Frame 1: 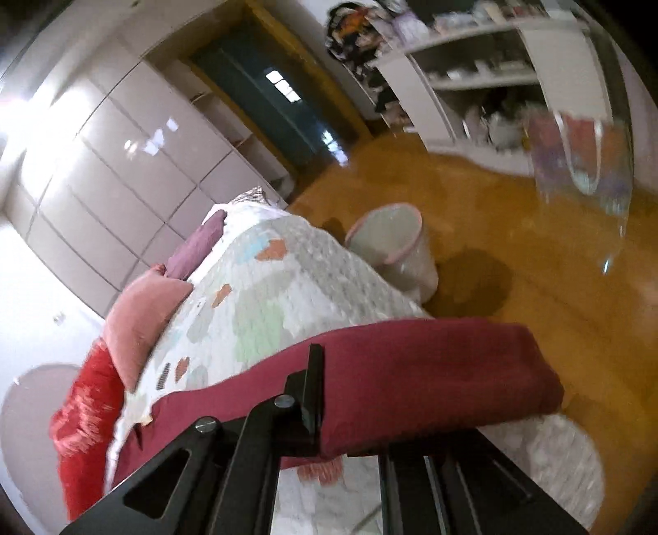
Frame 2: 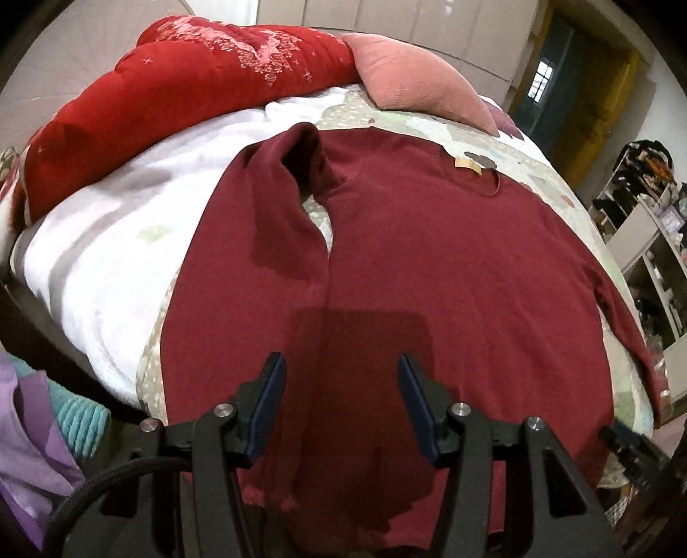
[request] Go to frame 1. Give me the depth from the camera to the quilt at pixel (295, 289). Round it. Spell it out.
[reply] thirty-four centimetres
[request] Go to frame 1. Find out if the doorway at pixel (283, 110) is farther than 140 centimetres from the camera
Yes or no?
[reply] yes
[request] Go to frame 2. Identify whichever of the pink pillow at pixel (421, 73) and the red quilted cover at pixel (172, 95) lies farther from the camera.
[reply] the pink pillow
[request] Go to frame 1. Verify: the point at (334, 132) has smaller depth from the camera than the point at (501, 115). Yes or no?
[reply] no
